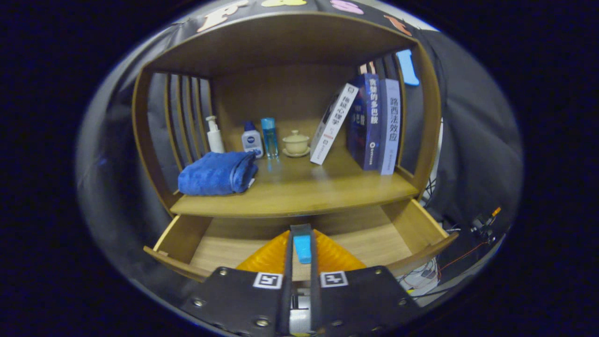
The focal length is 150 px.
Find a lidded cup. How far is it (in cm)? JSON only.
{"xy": [295, 142], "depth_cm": 42.6}
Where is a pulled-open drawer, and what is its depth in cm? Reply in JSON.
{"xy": [416, 224], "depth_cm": 22.0}
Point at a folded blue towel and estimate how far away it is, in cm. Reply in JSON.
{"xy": [217, 173], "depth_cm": 26.6}
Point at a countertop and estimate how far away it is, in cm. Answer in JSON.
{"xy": [304, 192], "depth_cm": 28.2}
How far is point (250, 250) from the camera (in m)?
0.28
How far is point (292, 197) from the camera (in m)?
0.27
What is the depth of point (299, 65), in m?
0.39
